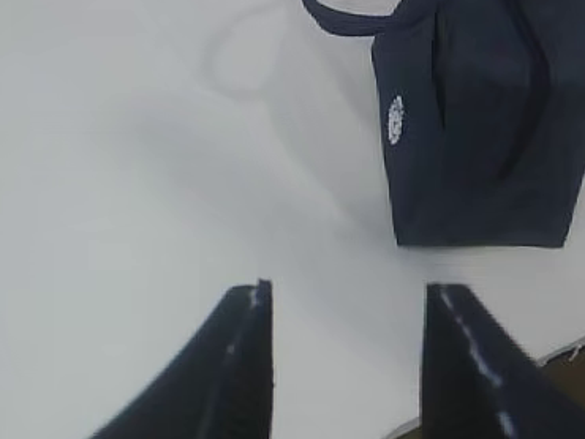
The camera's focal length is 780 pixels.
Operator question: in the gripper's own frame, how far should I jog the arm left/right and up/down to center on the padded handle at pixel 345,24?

3 millimetres right, then 45 millimetres down

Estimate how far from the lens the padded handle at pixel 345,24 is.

527 millimetres

